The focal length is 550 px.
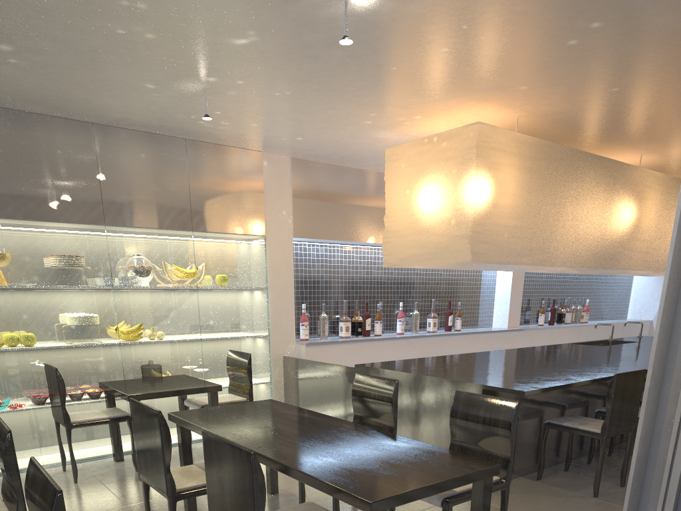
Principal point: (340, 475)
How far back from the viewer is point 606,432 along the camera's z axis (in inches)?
69.5

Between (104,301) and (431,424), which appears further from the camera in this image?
(104,301)

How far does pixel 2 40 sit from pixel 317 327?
5.77 feet

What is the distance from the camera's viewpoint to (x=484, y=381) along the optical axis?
6.01ft

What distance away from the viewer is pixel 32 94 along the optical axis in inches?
65.9

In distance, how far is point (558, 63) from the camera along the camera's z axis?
1443 mm

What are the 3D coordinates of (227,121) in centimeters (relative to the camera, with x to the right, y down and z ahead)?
(-40, -125, 193)

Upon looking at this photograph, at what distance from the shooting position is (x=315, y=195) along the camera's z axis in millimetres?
2567

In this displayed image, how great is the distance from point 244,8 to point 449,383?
1.14 metres

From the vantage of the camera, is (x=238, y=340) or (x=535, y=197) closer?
(x=535, y=197)

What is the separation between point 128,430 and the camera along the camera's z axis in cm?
230

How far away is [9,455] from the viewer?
1025mm

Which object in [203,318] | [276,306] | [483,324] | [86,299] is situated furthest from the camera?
[483,324]

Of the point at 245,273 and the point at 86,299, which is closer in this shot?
the point at 86,299

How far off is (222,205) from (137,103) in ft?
1.90

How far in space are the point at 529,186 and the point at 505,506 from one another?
1274 mm

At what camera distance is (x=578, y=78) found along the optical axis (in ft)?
5.07

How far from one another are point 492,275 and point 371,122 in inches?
76.3

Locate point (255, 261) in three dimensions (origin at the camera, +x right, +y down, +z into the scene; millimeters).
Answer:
(-384, -963, 2458)

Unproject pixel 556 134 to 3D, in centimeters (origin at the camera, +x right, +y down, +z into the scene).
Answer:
(83, -131, 210)

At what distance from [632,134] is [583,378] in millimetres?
1034

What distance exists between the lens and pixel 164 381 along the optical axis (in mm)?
2164

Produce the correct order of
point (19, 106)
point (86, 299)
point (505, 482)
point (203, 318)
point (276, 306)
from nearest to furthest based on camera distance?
point (505, 482), point (19, 106), point (86, 299), point (203, 318), point (276, 306)
